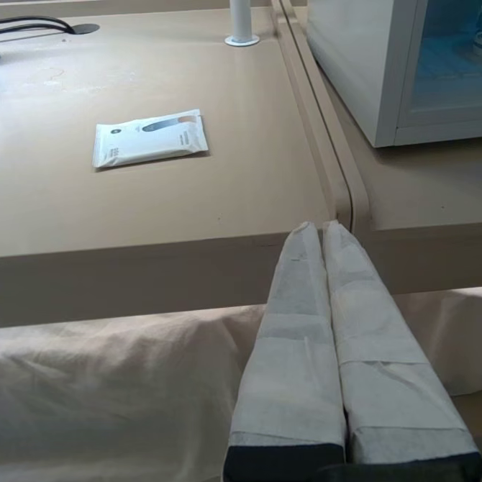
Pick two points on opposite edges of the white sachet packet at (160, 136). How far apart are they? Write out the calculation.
Real size: about 12.3 cm
Endpoints: (94, 147), (202, 130)
Size in the image = sqrt((202 - 94)^2 + (147 - 130)^2) = 109 px
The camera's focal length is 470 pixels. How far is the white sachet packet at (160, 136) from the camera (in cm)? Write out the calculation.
Distance from the camera = focal length * real size / size in the image = 470 * 12.3 / 109 = 53.0 cm
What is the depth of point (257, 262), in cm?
43.9
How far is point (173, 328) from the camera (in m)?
0.715
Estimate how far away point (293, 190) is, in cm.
46.3
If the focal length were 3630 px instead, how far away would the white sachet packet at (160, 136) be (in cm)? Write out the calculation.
Distance from the camera = focal length * real size / size in the image = 3630 * 12.3 / 109 = 409.6 cm
